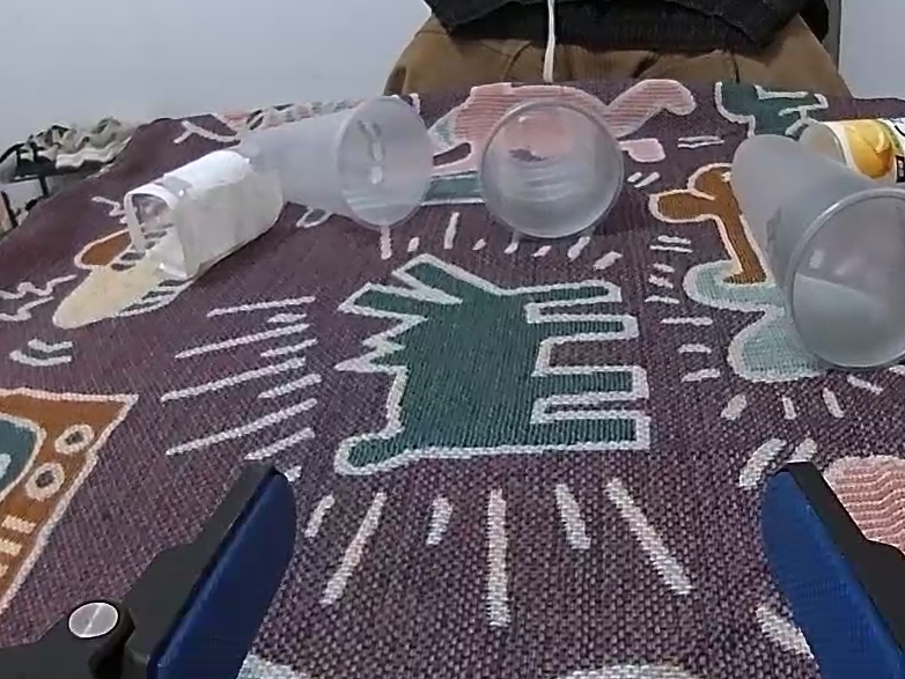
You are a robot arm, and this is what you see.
Question: Would you say the cup at (365, 160) is wider than 10 cm?
Answer: nope

Question: Need the cup at (365, 160)'s length. (in cm) Reply in plain English.
Answer: It's 11.2 cm long.

